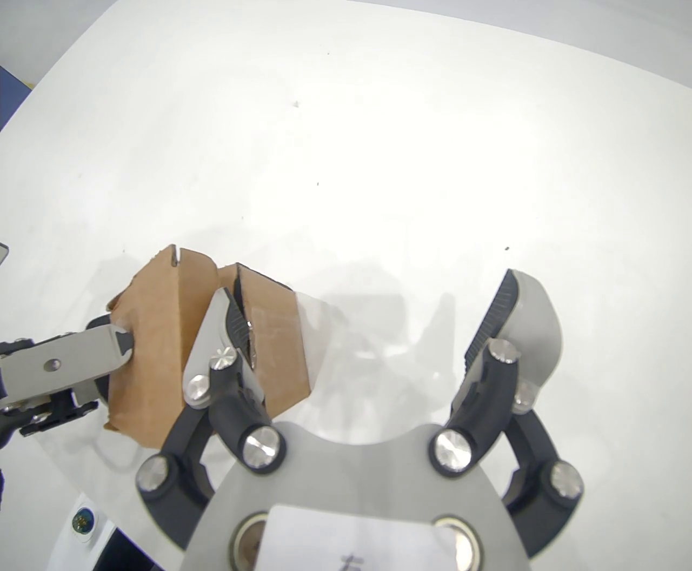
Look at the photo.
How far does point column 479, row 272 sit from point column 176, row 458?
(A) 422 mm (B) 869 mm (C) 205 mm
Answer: (C) 205 mm
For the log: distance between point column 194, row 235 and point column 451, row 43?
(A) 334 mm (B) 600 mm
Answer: (A) 334 mm
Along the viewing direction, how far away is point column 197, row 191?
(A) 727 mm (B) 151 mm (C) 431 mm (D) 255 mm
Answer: (D) 255 mm
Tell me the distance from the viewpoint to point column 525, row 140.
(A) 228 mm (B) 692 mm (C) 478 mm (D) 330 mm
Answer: (A) 228 mm
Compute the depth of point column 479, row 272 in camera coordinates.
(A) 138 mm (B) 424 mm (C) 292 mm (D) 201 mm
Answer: (D) 201 mm
